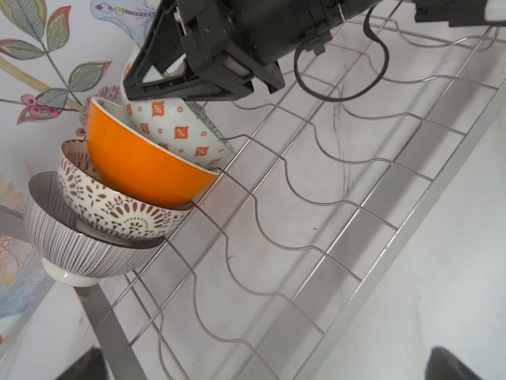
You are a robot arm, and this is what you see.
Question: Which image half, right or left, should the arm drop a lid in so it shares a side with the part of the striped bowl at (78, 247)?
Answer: Left

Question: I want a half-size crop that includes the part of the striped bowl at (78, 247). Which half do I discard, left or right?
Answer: Right

